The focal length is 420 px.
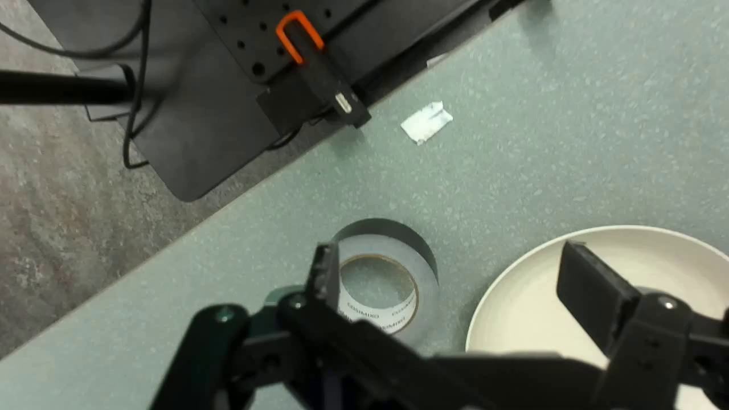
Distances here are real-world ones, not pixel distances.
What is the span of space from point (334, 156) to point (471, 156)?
128 millimetres

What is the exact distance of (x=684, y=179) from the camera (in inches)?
14.31

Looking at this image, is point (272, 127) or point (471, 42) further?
point (272, 127)

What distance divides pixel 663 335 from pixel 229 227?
39.7 centimetres

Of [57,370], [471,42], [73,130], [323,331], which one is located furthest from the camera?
[73,130]

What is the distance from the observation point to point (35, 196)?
1.51 metres

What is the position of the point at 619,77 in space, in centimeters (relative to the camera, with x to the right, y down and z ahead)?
(21.3, -10.9, 35.1)

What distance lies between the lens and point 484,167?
0.38 metres

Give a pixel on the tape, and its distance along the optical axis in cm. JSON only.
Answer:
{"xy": [427, 293], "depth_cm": 36.4}

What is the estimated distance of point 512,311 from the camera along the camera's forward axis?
1.320ft

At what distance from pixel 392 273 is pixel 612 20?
0.29 meters

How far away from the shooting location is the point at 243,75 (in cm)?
39.2

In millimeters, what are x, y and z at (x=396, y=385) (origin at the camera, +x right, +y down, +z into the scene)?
(6, 34, 79)

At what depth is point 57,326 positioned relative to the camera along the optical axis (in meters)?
0.50

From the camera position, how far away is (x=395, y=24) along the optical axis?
1.187 ft

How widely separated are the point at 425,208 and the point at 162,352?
35.0cm

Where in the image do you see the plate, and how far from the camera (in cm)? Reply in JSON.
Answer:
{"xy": [527, 307], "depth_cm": 40.0}

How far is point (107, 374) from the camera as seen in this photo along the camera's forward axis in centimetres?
50.9

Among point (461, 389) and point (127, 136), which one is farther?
point (127, 136)
